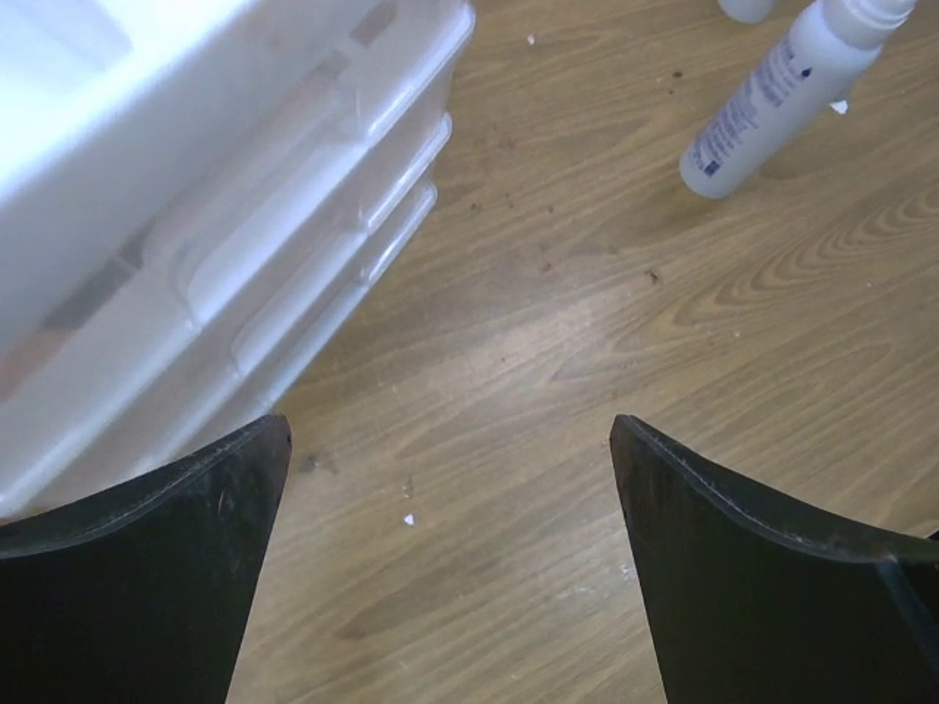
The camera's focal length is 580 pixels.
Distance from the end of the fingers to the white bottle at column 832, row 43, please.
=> 27 centimetres
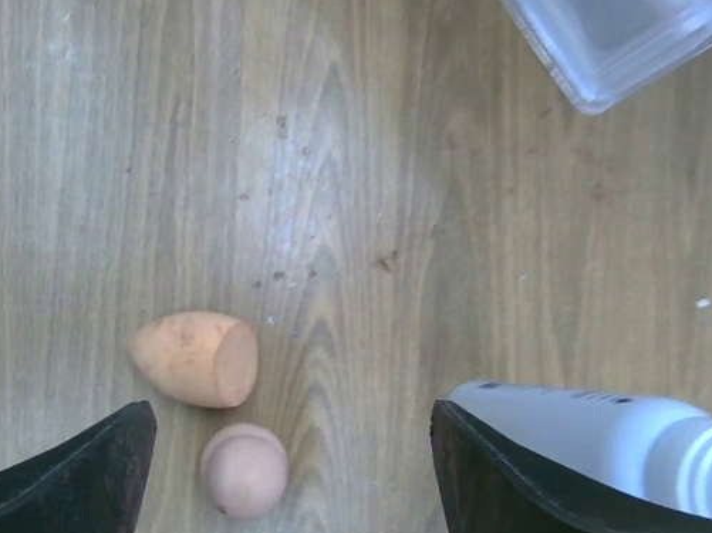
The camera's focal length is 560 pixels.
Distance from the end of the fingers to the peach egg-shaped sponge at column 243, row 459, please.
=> 7 centimetres
